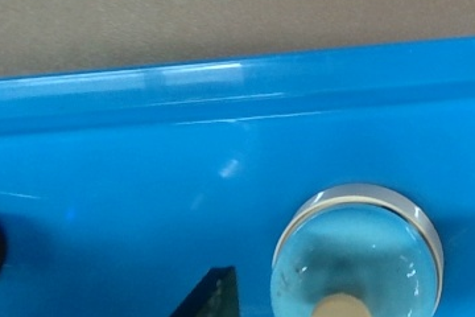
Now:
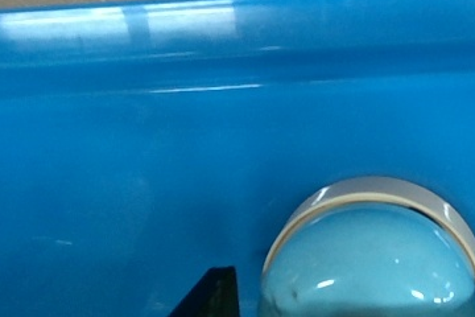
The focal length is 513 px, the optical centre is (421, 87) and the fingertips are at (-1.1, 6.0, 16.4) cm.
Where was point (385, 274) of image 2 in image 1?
[364, 256]
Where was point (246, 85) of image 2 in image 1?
[258, 116]
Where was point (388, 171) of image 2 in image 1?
[369, 178]
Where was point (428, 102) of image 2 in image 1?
[396, 126]
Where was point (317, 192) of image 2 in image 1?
[316, 194]
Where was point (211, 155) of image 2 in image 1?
[235, 169]
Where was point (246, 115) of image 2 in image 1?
[259, 139]
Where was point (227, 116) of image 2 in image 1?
[245, 140]
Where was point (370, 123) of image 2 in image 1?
[354, 142]
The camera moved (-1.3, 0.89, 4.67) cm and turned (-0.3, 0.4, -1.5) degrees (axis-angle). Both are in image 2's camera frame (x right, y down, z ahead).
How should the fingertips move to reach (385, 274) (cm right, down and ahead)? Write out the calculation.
In image 1: (364, 256)
Lens distortion: small
With the camera's turn undone = (364, 256) rotated by (0.3, -0.4, 1.5) degrees = (356, 252)
Parallax in x = 356 - 385 = -29 px
Pixels from centre = 356 - 421 = -65 px
Depth = (focal length * move right - pixels from centre * move ahead) / parallax = (513 * (-1.3) - (-65) * 4.67) / (-29) = (-666.9 - (-303.55)) / (-29) = -363.35 / (-29) = 12.5 cm
Right of the camera = (x - centre x) * depth / focal length = (385 - 421) * 12.5 / 513 = -0.9 cm
Down from the camera = (y - centre y) * depth / focal length = (274 - 87) * 12.5 / 513 = 4.6 cm
Offset = (right, down, depth) - fingertips = (-0.9, 4.6, 12.5) - (-1.1, 6.0, 16.4) = (0.2, -1.4, -3.9) cm
Between the fingers? no
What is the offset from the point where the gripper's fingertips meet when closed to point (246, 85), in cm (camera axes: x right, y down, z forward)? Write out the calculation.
In image 1: (258, 116)
Lens distortion: small
With the camera's turn undone = (258, 116) rotated by (0.3, -0.4, 1.5) degrees = (253, 109)
Parallax in y = 109 - 85 = 24 px
Pixels from centre = 109 - 87 = 22 px
Depth = (focal length * move down - pixels from centre * move ahead) / parallax = (513 * 0.89 - 22 * 4.67) / 24 = (456.57 - 102.74) / 24 = 353.83 / 24 = 14.7 cm
Right of the camera = (x - centre x) * depth / focal length = (246 - 421) * 14.7 / 513 = -5.0 cm
Down from the camera = (y - centre y) * depth / focal length = (85 - 87) * 14.7 / 513 = -0.1 cm
Offset = (right, down, depth) - fingertips = (-5.0, -0.1, 14.7) - (-1.1, 6.0, 16.4) = (-3.9, -6.1, -1.7) cm
Between the fingers? no
